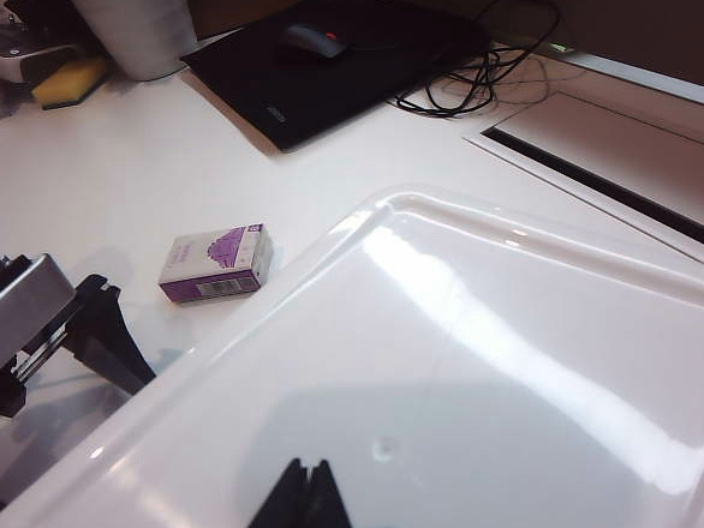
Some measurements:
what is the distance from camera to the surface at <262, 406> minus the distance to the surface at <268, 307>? -61mm
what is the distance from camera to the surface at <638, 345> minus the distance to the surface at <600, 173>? -122mm
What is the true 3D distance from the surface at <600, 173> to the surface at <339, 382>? 264mm
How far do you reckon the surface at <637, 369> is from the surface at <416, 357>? 121mm
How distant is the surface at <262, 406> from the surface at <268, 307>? 82mm
